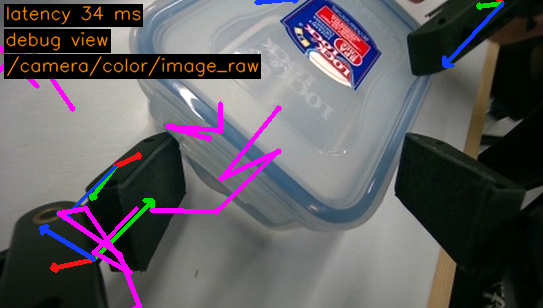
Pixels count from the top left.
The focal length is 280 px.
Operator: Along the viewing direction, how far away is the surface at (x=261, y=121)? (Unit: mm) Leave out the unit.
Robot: 75
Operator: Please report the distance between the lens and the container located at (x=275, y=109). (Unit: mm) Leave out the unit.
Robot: 79
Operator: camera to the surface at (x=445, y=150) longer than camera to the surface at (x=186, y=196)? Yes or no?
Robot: no
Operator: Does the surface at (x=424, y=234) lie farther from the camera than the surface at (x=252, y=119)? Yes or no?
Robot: yes
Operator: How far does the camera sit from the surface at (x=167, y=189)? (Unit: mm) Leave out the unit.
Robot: 85
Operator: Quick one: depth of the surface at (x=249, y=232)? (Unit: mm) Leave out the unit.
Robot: 119
